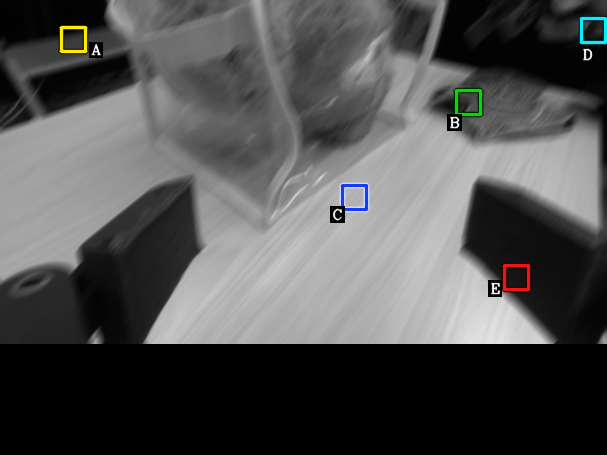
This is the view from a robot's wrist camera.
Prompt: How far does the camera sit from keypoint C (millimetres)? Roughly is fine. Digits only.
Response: 304

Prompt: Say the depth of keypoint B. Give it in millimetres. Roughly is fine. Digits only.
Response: 408

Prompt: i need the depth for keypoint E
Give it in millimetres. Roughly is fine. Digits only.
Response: 81

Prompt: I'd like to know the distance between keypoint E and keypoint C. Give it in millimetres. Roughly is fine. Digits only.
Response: 222

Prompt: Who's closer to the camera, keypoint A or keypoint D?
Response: keypoint D

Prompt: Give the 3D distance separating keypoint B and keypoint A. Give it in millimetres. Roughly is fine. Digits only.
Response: 2045

